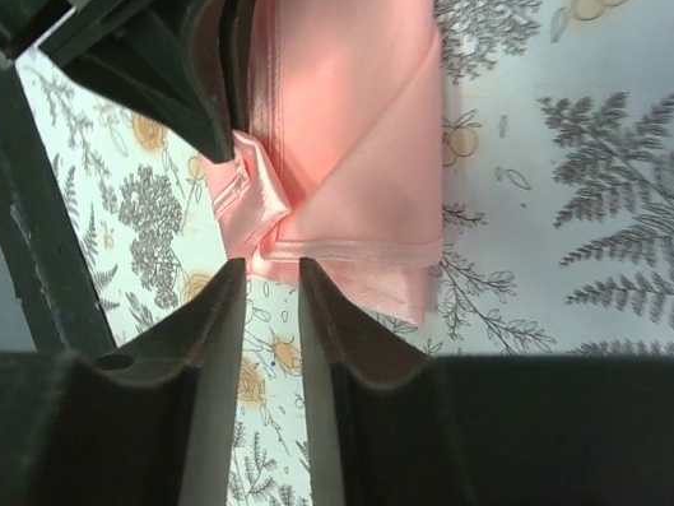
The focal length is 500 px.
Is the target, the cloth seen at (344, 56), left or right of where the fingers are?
My answer: right.

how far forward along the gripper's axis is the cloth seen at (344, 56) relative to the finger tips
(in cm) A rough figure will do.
Around 8 cm forward.

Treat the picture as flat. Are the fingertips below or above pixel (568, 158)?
In the picture, the fingertips are below pixel (568, 158).

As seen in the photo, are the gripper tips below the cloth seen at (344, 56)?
Yes.

